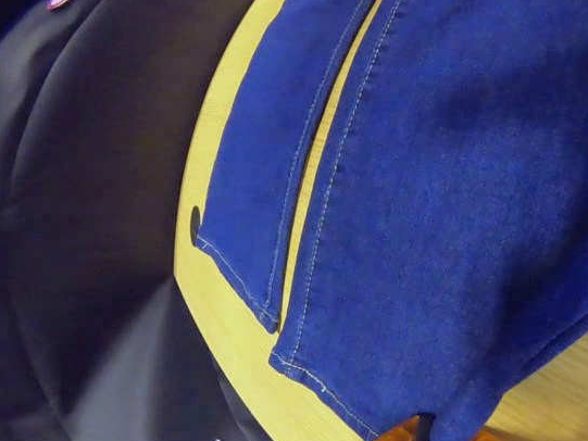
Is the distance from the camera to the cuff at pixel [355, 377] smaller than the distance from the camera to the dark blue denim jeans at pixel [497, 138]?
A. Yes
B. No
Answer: B
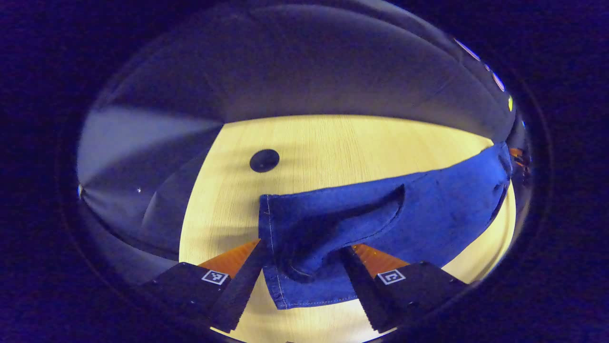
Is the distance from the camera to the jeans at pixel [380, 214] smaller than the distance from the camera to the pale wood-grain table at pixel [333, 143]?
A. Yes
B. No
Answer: A
